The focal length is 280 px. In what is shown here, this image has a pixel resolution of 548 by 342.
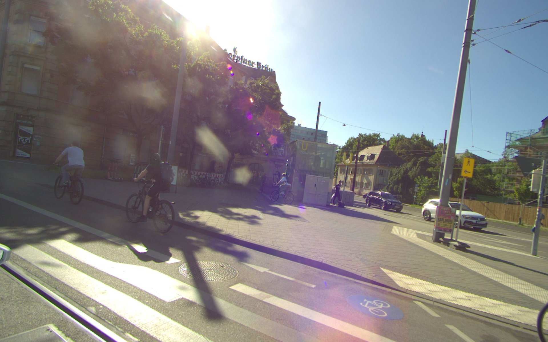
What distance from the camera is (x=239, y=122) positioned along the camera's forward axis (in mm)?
27924

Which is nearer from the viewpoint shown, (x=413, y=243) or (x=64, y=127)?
(x=413, y=243)

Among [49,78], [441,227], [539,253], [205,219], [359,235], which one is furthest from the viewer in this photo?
[49,78]

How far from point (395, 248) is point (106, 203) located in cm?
887

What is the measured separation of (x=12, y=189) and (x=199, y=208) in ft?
20.5

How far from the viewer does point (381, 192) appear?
61.3 metres

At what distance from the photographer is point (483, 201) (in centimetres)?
4602

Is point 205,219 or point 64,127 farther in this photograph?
point 64,127

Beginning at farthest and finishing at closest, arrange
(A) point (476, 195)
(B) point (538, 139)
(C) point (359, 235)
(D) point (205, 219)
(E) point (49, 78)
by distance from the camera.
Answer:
(A) point (476, 195)
(B) point (538, 139)
(E) point (49, 78)
(C) point (359, 235)
(D) point (205, 219)

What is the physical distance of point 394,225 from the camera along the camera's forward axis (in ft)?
43.5

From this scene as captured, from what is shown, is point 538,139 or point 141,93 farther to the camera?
point 538,139

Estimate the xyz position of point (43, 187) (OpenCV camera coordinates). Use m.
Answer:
(-8.91, 0.35, 10.82)

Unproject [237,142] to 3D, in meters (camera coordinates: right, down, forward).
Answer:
(-3.90, -3.54, 28.95)

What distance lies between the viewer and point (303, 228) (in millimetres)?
8885

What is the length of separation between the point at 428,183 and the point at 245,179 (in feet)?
103

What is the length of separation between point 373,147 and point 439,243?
222ft

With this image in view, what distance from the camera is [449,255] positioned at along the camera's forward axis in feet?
26.1

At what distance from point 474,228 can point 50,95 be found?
31912 mm

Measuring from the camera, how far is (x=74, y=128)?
2332cm

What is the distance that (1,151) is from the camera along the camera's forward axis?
2060 cm

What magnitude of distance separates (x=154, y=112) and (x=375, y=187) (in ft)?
175

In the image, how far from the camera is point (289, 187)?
15.8 m

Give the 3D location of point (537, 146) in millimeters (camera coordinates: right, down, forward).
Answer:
(34710, -4130, 37309)
